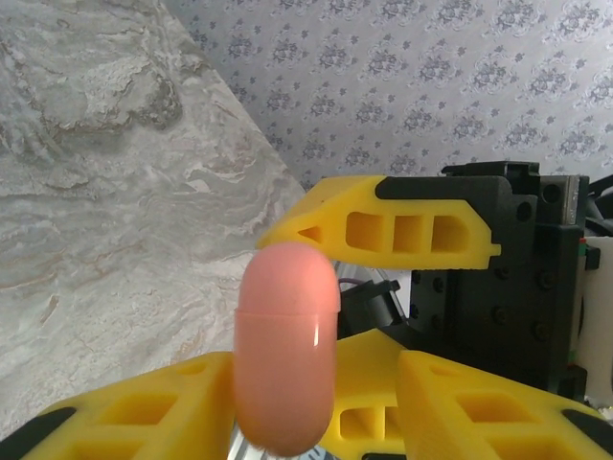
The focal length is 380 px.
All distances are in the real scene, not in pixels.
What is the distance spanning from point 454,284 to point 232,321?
1.108 ft

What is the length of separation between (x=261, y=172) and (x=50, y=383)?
421 mm

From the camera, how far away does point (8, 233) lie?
294 mm

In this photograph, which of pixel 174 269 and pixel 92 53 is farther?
pixel 92 53

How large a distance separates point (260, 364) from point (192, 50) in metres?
0.66

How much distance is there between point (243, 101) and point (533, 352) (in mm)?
711

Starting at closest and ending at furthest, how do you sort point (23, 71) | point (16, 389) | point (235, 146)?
point (16, 389) < point (23, 71) < point (235, 146)

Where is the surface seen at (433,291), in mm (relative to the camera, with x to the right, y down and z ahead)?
(50, 25, 154)

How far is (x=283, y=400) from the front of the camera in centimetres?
7.1

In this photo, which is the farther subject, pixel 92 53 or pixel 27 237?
pixel 92 53

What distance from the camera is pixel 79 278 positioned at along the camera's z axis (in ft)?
1.06

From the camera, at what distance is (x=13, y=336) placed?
0.884 ft

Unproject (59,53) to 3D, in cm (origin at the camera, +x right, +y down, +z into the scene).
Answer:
(-27.3, -19.3, 40.4)

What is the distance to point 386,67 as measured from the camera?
638 millimetres

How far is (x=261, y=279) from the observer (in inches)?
2.95

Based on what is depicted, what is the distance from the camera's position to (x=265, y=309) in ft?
0.24

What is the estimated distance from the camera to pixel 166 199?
43.6cm

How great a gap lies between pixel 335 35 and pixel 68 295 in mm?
558

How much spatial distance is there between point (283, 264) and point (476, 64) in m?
0.65

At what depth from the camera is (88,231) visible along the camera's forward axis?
1.137ft

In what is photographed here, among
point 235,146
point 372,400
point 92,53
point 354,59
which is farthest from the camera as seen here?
point 354,59

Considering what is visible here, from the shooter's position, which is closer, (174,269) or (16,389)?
(16,389)

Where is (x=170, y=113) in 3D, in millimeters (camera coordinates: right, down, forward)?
(-189, -158, 505)
